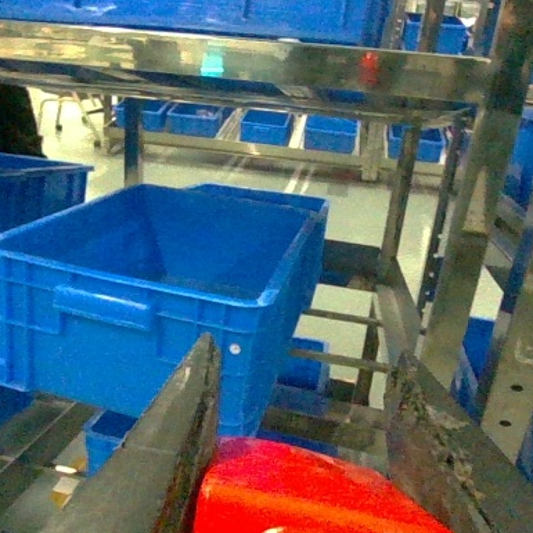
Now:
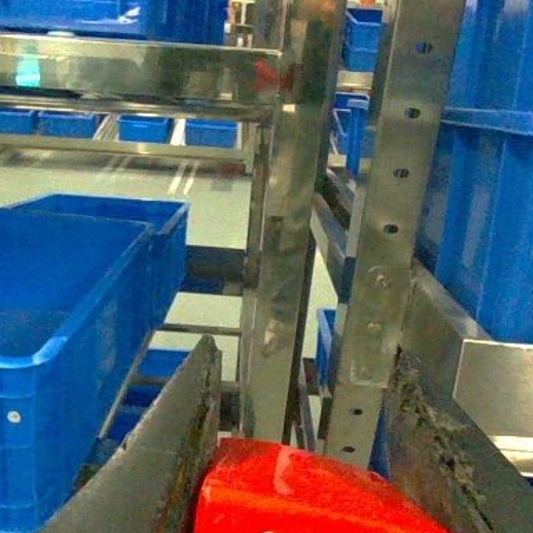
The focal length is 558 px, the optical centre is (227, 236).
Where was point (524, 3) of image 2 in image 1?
out of view
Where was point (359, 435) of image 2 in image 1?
[516, 410]
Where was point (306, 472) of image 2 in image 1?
on the gripper
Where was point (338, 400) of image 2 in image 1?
[500, 376]
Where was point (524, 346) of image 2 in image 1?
out of view
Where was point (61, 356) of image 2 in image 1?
[272, 305]
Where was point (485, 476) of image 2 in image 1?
on the gripper
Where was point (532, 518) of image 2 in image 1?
on the gripper
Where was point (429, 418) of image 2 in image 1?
on the gripper
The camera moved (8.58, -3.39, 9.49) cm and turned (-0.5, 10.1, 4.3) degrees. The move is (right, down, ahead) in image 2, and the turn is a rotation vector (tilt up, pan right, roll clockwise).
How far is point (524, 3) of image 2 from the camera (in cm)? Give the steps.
Same point in image 1: out of view, so can't triangulate
Estimated depth ≈ 38.1 cm
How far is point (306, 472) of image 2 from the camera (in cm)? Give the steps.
Same point in image 1: it moves with the camera, so can't triangulate
Estimated depth ≈ 7.5 cm
